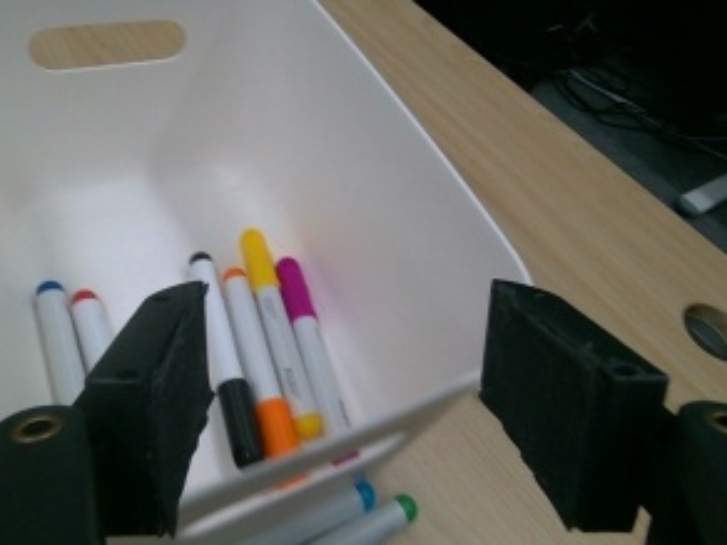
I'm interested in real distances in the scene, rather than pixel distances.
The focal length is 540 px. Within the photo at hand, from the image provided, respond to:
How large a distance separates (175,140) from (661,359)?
35.6cm

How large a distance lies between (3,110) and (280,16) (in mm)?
157

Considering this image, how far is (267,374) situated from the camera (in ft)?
0.911

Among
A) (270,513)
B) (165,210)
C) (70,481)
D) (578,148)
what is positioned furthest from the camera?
(578,148)

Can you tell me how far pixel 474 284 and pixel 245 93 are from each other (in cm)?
19.9

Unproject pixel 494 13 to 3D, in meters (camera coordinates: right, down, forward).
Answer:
(0.367, -0.740, 1.604)

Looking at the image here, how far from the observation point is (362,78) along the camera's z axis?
0.806ft

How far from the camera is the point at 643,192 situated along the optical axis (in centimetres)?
49.7

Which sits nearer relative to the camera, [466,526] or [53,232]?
[466,526]

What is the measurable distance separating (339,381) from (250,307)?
6.5 cm

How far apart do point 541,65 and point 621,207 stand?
150.3cm

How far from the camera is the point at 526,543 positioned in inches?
11.32

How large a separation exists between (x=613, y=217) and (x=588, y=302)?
0.102m

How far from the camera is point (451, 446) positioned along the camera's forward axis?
12.12 inches

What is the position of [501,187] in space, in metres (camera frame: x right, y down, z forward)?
(0.110, -0.068, 0.454)

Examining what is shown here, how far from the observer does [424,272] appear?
244mm

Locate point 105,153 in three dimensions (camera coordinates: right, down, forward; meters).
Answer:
(-0.163, -0.076, 0.326)

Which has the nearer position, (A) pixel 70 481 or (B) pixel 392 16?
(A) pixel 70 481

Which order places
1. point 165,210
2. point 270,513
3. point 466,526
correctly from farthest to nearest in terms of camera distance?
point 165,210, point 466,526, point 270,513

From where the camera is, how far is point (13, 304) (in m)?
0.263

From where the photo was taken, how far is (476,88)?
1.752 feet

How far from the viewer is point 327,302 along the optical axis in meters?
0.321

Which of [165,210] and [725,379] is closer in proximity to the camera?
[165,210]
